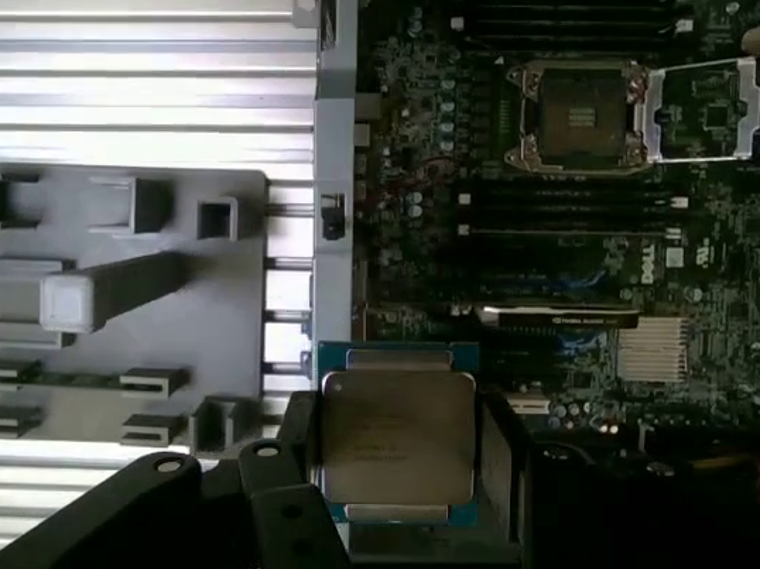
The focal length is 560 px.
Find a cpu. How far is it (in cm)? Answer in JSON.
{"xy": [394, 444], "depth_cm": 15.6}
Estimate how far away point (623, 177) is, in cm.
38.0
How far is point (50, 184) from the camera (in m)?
0.409
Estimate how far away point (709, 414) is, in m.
0.387
